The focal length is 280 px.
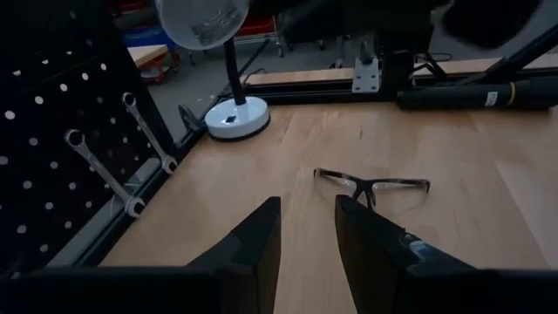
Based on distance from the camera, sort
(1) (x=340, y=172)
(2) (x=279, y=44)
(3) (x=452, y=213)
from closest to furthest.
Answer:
(3) (x=452, y=213) < (1) (x=340, y=172) < (2) (x=279, y=44)

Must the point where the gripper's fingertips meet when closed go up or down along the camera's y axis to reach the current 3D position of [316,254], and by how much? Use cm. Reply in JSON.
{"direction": "down", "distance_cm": 8.5}

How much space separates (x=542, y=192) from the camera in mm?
323

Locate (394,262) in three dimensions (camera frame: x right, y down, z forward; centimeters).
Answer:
(2.5, 2.2, 6.1)

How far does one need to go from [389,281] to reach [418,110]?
50.2cm

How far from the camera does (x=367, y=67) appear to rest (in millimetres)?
625

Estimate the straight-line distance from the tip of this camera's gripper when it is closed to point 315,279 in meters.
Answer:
0.206

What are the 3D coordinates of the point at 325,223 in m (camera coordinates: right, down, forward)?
(0.054, 0.077, 0.339)

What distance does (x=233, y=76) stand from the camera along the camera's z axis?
1.794 ft

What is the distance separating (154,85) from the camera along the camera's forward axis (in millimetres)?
3104

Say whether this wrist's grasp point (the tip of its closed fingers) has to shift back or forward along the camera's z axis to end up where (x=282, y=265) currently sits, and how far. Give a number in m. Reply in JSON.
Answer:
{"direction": "forward", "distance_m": 0.196}

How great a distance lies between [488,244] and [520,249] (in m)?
0.027

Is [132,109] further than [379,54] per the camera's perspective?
No

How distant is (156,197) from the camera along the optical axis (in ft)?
1.409

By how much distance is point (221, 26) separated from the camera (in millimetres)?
434

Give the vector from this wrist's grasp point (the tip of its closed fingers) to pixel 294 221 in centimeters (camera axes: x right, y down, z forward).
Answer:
(0.6, 5.7, 24.1)

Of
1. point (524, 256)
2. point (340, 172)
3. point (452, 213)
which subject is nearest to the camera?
point (524, 256)

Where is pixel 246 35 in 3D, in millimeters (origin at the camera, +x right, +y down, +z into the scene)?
(-402, -1444, 3265)

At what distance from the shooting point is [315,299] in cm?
27.1

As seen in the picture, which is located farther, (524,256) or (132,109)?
(132,109)

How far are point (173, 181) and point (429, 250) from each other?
44.2cm

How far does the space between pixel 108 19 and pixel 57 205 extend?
249mm

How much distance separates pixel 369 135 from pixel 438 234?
204 millimetres

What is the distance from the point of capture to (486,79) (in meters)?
0.471

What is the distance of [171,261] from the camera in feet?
1.092

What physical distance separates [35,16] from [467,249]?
513 millimetres

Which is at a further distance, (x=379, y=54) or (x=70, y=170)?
(x=379, y=54)
